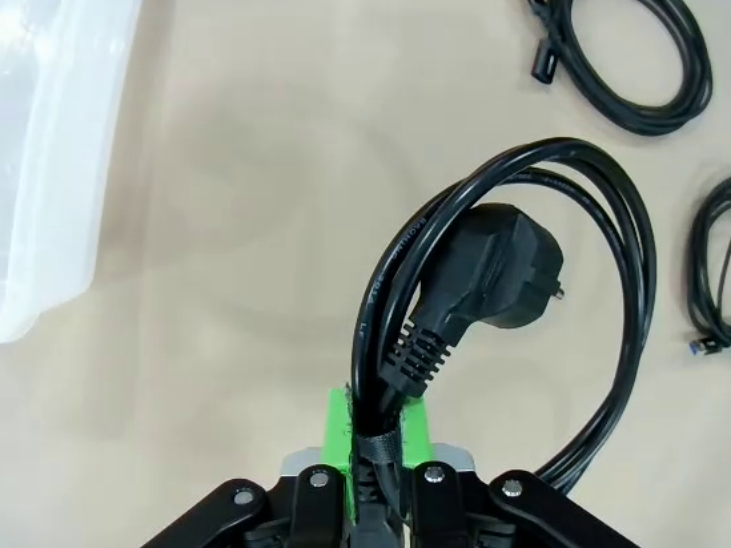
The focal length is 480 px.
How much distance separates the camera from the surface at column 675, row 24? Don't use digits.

Thirty-one centimetres

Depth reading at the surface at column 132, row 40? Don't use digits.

Thirty centimetres

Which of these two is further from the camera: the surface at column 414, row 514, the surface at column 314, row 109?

The surface at column 314, row 109

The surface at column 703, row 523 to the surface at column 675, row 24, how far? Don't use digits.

Forty-four centimetres

